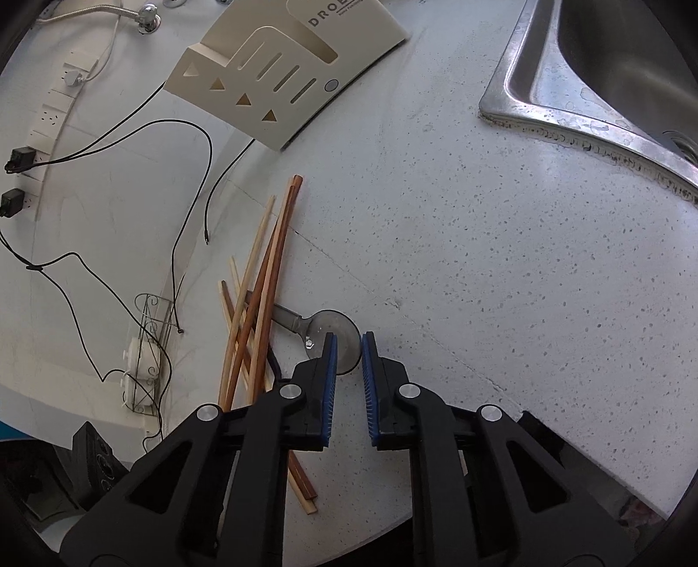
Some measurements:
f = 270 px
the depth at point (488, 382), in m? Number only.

0.087

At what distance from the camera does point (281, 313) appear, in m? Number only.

0.179

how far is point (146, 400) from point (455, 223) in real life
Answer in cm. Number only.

70.7

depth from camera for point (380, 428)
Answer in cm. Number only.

6.6

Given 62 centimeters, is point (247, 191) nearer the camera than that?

Yes.

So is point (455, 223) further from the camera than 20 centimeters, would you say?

No.

